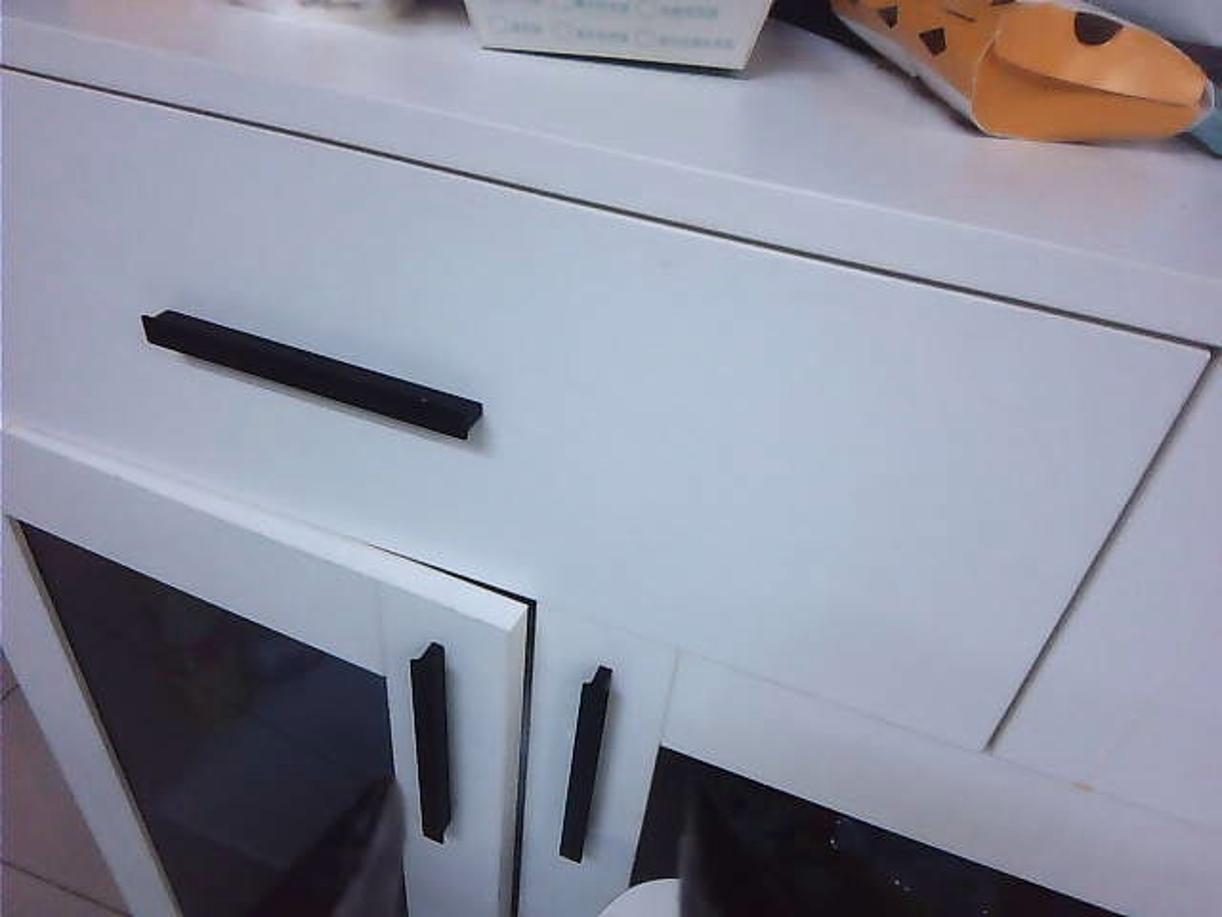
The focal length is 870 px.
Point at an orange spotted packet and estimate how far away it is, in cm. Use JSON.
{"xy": [1032, 69], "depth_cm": 30.0}
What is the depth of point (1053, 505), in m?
0.28
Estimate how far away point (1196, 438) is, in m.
0.26
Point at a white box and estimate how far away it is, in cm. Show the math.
Pixel: (611, 29)
Opposite edges: (478, 37), (758, 37)
Apparent size = 758 - 478 = 280 px
True size ≈ 11.0 cm
Distance = focal length · true size / apparent size = 870 · 11.0 / 280 = 34.2 cm
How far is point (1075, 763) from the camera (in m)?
0.34
